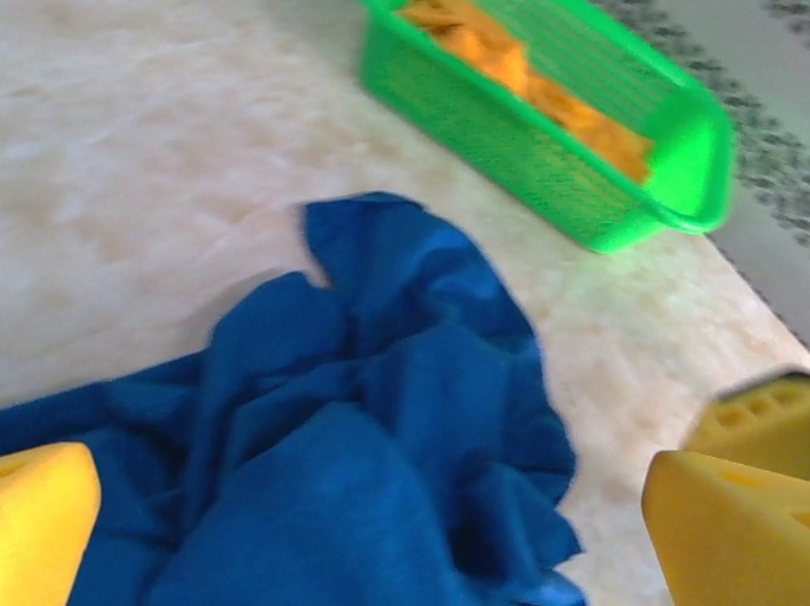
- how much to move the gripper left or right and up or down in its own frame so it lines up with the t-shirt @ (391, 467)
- 0.9 cm right, 10.3 cm down
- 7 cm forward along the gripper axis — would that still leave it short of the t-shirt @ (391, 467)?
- yes
